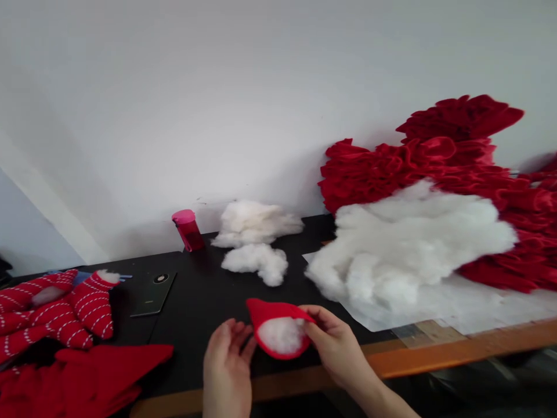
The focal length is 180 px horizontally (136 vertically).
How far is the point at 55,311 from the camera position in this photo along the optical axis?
30.2cm

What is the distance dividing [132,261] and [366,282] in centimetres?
70.6

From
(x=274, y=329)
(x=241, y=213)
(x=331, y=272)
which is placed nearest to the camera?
(x=274, y=329)

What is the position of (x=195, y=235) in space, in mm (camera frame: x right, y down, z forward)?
(-306, 132, 630)

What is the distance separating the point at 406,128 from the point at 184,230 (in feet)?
2.71

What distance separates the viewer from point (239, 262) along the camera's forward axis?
480mm

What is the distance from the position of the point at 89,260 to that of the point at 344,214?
0.94 metres

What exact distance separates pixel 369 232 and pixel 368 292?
0.16 m

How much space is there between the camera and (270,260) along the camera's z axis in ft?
1.57

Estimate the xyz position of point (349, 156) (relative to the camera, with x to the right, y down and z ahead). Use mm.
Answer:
(207, -213, 619)

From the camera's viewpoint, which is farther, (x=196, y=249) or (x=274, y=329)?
(x=196, y=249)

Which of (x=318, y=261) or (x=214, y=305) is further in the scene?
(x=214, y=305)

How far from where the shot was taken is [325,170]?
734mm

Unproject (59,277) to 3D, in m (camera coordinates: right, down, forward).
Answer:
(-0.613, 0.261, 0.401)

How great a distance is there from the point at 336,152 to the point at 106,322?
0.86m

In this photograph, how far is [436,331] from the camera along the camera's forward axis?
0.35 metres

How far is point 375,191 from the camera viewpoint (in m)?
0.54

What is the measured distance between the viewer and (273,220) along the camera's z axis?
2.101 feet

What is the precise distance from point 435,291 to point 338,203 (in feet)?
1.20

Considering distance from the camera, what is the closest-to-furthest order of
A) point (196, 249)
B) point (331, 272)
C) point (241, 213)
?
point (331, 272)
point (241, 213)
point (196, 249)

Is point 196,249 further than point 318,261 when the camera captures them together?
Yes

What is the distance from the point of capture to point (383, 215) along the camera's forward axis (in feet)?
1.55

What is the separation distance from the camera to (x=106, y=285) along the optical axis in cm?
39.7
